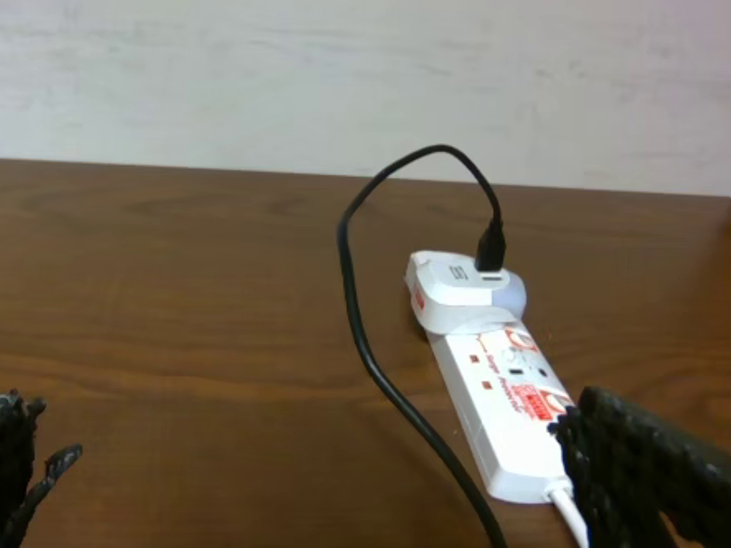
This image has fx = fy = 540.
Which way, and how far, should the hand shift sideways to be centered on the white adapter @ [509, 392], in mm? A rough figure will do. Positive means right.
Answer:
127
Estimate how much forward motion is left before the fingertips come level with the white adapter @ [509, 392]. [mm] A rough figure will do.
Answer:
177
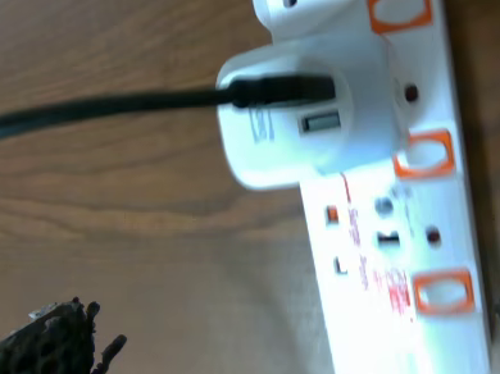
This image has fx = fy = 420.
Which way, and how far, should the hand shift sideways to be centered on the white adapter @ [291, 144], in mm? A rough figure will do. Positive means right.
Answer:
3
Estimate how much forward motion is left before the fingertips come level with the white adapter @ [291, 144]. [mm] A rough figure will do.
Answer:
65
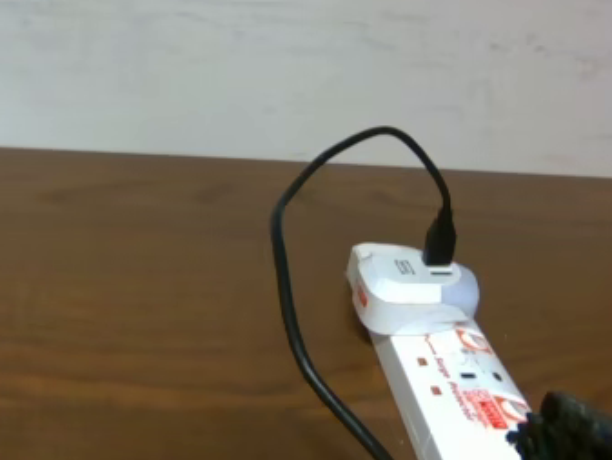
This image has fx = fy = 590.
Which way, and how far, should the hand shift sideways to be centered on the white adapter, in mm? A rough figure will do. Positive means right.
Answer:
126
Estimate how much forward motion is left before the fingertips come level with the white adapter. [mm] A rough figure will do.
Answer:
172
